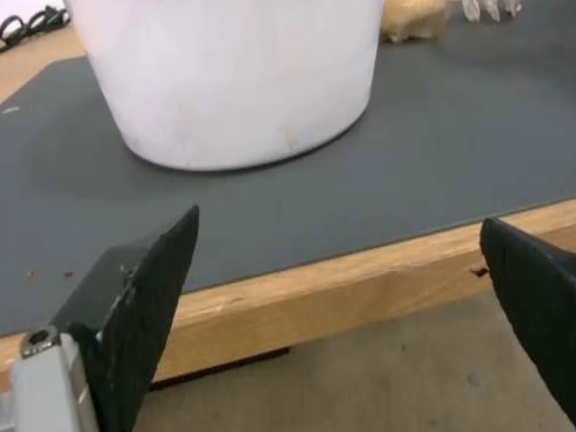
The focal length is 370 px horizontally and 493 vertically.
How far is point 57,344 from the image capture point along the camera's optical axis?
0.076 metres

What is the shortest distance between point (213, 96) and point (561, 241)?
176 millimetres

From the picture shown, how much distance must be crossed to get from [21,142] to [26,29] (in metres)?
0.413

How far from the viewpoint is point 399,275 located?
0.156 metres

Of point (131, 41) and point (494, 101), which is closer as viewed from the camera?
point (131, 41)

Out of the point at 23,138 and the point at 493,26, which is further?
the point at 493,26

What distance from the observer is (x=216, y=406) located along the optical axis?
99.1 centimetres

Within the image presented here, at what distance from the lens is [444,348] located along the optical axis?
3.305ft

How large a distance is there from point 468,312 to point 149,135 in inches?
44.71

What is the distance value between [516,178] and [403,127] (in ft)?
0.246

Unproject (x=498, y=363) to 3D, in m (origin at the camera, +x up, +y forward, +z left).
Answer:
(-0.297, 0.941, -0.566)

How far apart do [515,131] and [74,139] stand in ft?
0.996

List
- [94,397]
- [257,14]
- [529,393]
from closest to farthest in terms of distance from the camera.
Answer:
[94,397]
[257,14]
[529,393]

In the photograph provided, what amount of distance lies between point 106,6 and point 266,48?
2.97 inches

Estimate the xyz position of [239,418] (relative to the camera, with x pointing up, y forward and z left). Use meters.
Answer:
(-0.394, 0.945, 0.124)

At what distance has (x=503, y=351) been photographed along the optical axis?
38.08 inches

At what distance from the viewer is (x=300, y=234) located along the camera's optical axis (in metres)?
0.173

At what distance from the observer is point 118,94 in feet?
0.698

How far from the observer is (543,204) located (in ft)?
0.554

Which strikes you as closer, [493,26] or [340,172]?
[340,172]

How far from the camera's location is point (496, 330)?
102.7 centimetres

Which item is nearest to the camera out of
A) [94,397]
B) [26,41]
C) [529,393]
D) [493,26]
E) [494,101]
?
[94,397]

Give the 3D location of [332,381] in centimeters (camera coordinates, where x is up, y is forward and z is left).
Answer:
(-33.9, 98.8, -12.3)
